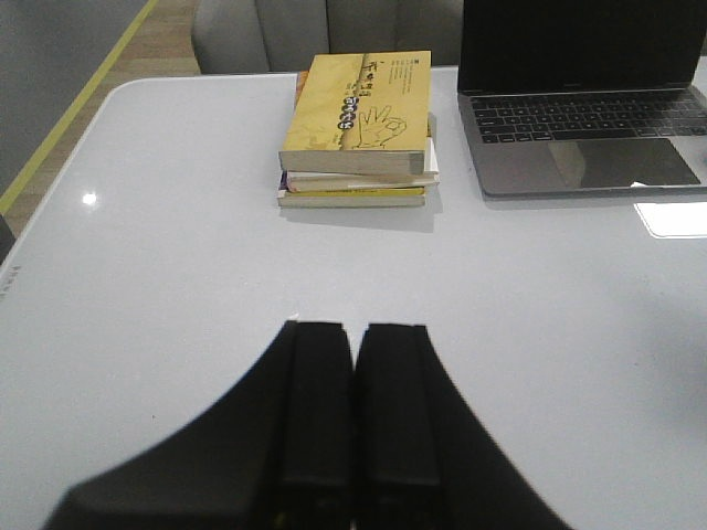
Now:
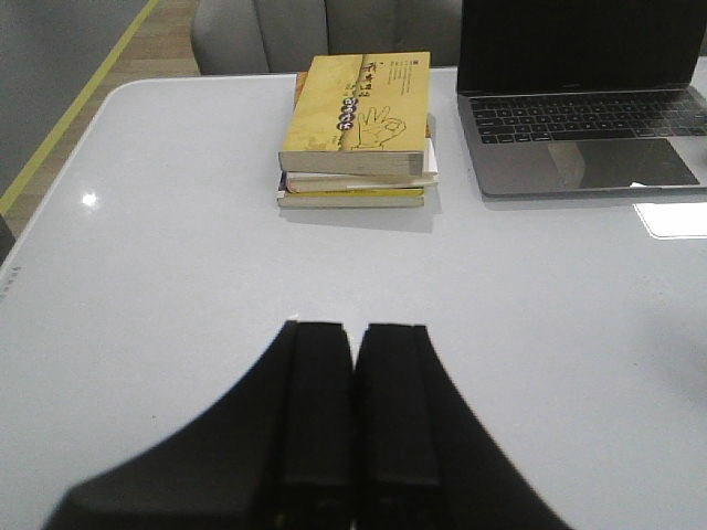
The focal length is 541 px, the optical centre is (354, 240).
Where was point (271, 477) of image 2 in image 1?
on the gripper
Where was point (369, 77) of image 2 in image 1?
[370, 77]
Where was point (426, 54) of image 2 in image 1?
[427, 53]
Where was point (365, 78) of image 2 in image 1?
[365, 78]
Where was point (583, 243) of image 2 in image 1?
[584, 243]
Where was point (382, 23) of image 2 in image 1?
[383, 22]
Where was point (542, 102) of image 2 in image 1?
[543, 101]
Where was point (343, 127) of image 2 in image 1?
[343, 126]
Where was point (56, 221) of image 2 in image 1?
[57, 220]
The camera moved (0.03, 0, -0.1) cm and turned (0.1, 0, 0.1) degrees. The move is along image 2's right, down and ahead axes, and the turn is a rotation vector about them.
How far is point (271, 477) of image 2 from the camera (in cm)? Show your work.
In image 1: it moves with the camera, so can't triangulate
Estimated depth ≈ 7.1 cm
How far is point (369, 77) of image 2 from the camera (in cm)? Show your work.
In image 1: (370, 77)
Lens distortion: small
Without the rotation = (370, 77) rotated by (-0.1, 0, -0.1) degrees = (370, 78)
Parallax in x = 370 − 369 = 1 px, too small to triangulate
Estimated depth ≈ 63.6 cm
